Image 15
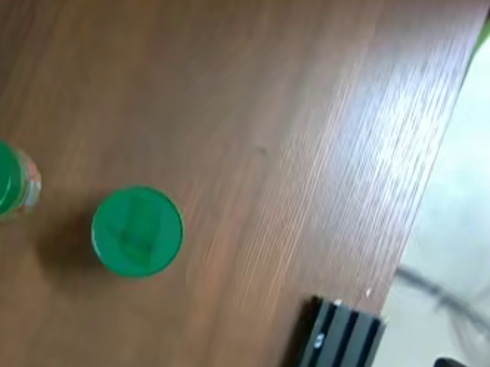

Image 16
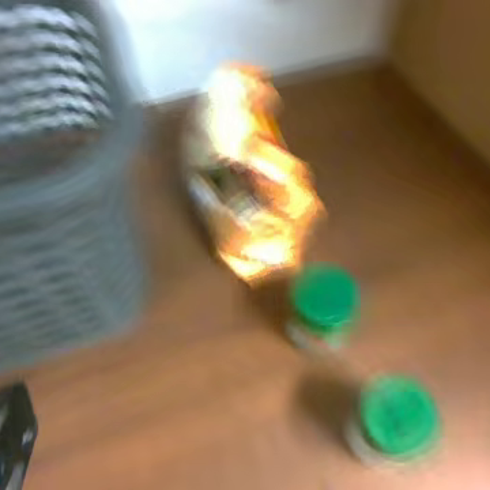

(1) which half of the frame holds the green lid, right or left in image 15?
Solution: left
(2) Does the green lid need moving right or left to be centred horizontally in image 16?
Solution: left
